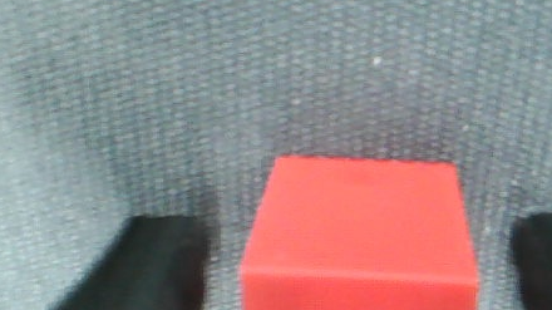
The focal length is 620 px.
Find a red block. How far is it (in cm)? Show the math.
Location: (358, 271)
Endpoints: (242, 283), (477, 283)
Size in pixels = 477 − 242 = 235 px
True size ≈ 3.3 cm
Depth = focal length × true size ÷ size in pixels = 620 × 3.3 ÷ 235 = 8.7 cm
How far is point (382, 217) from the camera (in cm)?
9.9
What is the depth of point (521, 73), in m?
0.110
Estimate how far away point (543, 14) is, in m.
0.106
